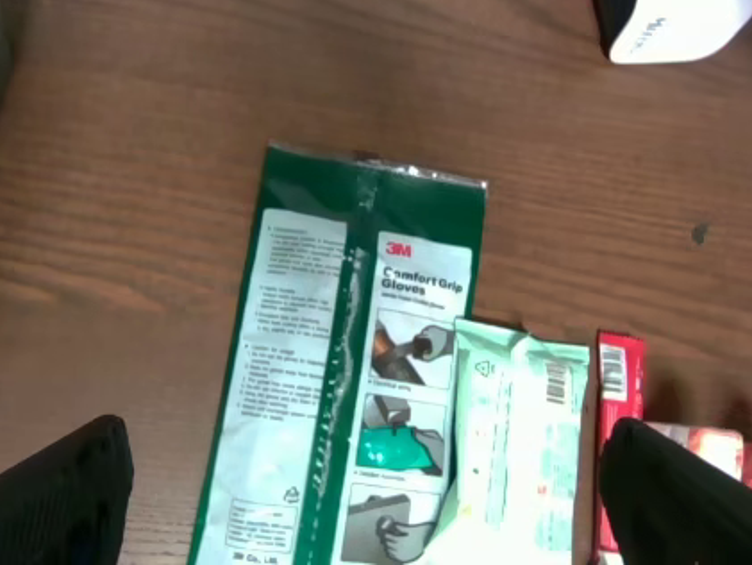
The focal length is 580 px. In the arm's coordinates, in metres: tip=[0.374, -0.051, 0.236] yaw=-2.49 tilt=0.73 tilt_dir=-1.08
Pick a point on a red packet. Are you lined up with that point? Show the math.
Red packet: at (620, 349)
Spot straight below the gripper: (295, 413)
Offset right in the picture ≈ 0.198 m
Offset up in the picture ≈ 0.039 m
Picture right, in the arm's axes = (cos(yaw), sin(yaw)) = (cos(-2.49), sin(-2.49)) = (-0.795, -0.606)
Picture up, in the arm's axes = (-sin(yaw), cos(yaw)) = (0.606, -0.795)
Move = offset right × picture right + offset up × picture up = 0.198 × (-0.795, -0.606) + 0.039 × (0.606, -0.795) = (-0.134, -0.151) m
Target = tip + move = (0.374, -0.051) + (-0.134, -0.151) = (0.240, -0.202) m
Length of the move = √((-0.134)² + (-0.151)²) = 0.202 m
Lined up (within 0.02 m)? 0.202 ≥ 0.02, so no
